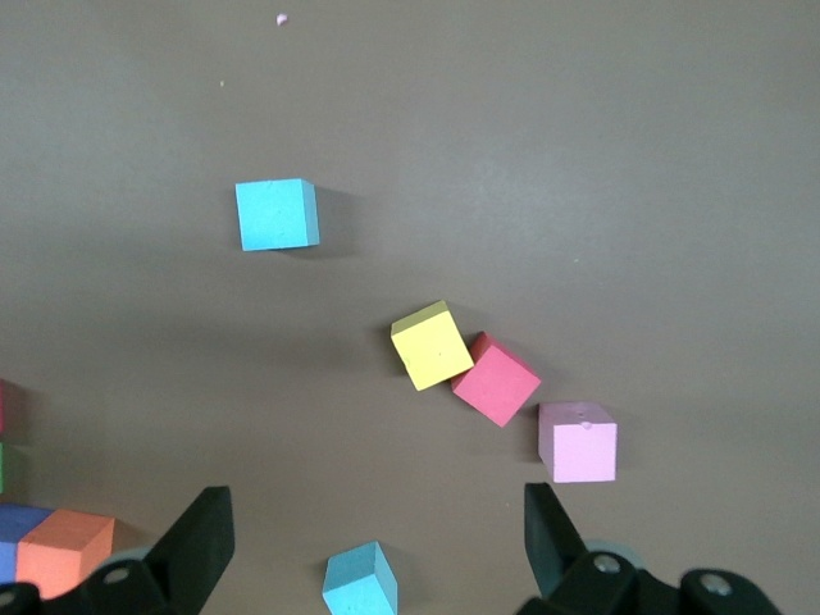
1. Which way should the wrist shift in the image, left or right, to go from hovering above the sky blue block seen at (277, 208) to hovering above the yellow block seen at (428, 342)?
right
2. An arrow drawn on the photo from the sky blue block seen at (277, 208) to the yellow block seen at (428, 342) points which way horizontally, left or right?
right
